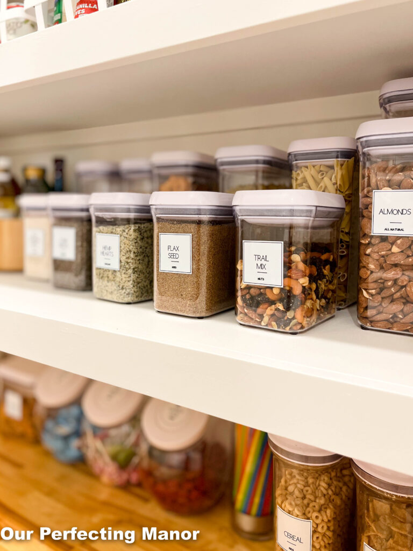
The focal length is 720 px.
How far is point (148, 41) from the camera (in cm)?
85.4
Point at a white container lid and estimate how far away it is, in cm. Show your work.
Location: (172, 425)
Endpoints: (141, 419), (204, 431)
Size in the image = sqrt((204 - 141)^2 + (431 - 419)^2) = 64 px
Actual size: about 10.2 cm
Depth = focal length * actual size / size in the image = 720 * 10.2 / 64 = 114.7 cm
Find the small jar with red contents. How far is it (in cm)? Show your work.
Location: (184, 457)
Endpoints: (166, 402), (200, 512)
Size in the image = sqrt((200 - 166)^2 + (512 - 402)^2) = 115 px
Actual size: about 18.2 cm
Depth = focal length * actual size / size in the image = 720 * 18.2 / 115 = 113.9 cm
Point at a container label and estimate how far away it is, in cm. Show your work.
Location: (262, 263)
Endpoints: (257, 241), (269, 286)
Size in the image = sqrt((269 - 257)^2 + (286 - 241)^2) = 47 px
Actual size: about 5.6 cm
Depth = focal length * actual size / size in the image = 720 * 5.6 / 47 = 85.8 cm
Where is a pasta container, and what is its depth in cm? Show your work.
Location: (336, 179)
Endpoints: (319, 138), (354, 302)
Size in the image = sqrt((354 - 319)^2 + (302 - 138)^2) = 168 px
Actual size: about 22.3 cm
Depth = focal length * actual size / size in the image = 720 * 22.3 / 168 = 95.6 cm
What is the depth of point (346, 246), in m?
0.980
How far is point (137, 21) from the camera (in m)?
0.862
